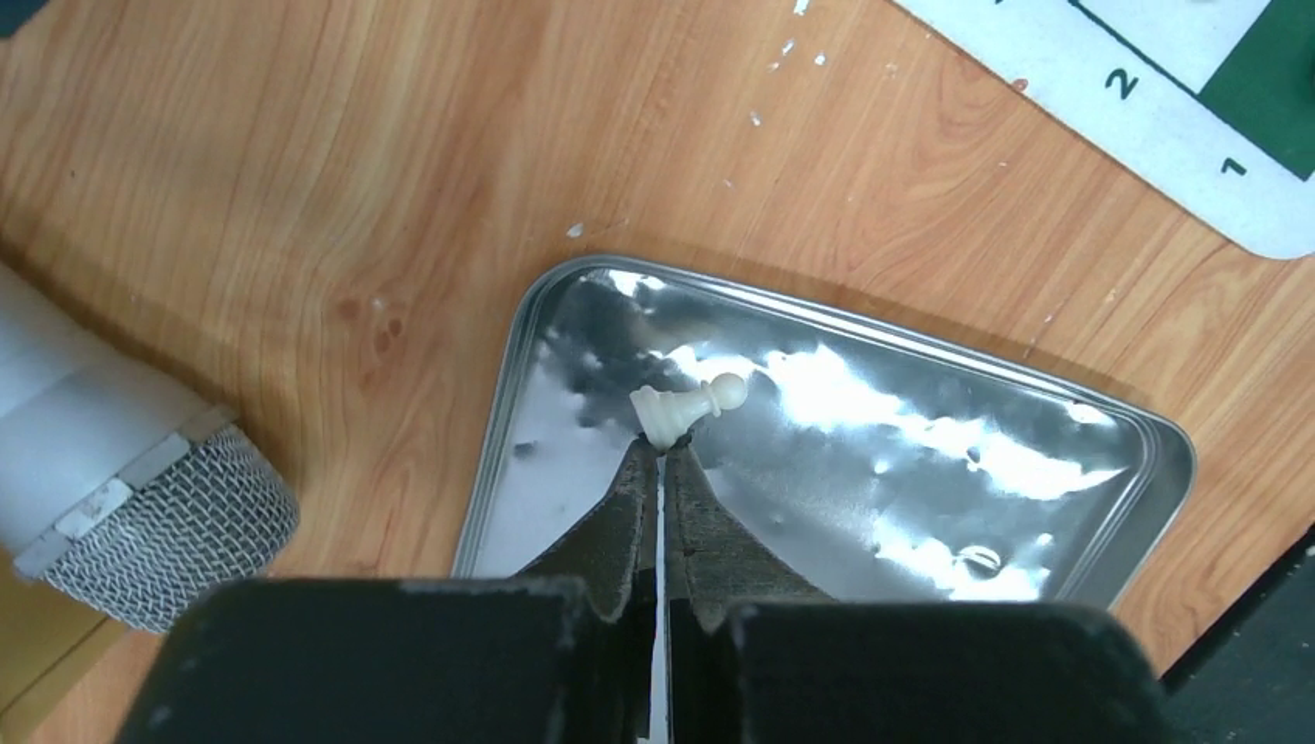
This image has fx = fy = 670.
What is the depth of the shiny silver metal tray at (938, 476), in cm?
18.2
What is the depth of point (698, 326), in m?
0.166
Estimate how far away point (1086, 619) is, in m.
0.035
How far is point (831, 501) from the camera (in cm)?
18.9
